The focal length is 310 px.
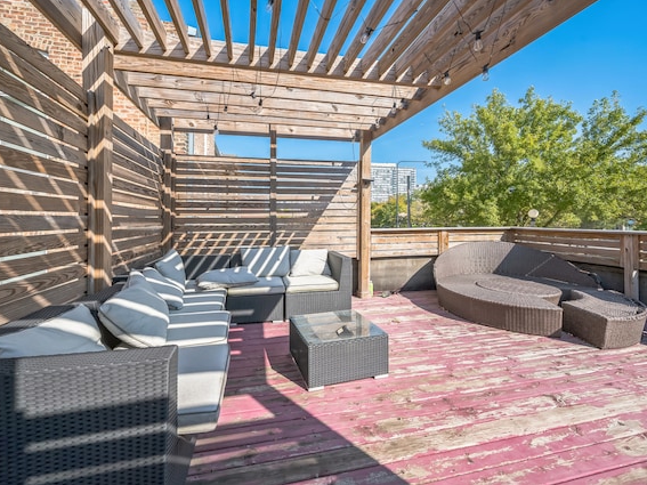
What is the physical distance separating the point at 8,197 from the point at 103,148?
1.06m

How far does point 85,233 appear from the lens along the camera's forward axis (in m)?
2.51

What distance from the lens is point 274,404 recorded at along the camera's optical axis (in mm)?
2167

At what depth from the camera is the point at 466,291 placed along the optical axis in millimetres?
4093

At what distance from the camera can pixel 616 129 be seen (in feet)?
40.0

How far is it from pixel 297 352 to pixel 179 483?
138 cm

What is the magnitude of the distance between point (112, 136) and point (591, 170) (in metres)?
15.2

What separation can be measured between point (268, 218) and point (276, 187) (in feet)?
1.72

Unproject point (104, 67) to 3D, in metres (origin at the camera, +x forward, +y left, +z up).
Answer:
(2.66, 1.89, 1.50)

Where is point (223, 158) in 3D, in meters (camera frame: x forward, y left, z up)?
(4.87, 1.58, 1.32)

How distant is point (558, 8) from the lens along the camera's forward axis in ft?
7.24

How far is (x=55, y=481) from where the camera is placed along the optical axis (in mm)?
1119

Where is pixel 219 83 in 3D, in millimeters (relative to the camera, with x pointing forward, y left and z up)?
(3557, 1194, 1811)

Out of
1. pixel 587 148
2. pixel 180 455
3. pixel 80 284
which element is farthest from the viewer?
pixel 587 148

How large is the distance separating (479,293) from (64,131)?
4441 mm

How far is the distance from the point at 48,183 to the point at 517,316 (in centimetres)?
439

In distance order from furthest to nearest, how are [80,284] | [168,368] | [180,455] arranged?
[80,284] → [180,455] → [168,368]

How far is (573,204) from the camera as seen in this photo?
39.3ft

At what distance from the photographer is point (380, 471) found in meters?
1.58

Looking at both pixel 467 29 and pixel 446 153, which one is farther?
pixel 446 153

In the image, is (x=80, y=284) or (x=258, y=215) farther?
(x=258, y=215)

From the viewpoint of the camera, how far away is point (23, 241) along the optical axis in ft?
5.93

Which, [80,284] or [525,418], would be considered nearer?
[525,418]
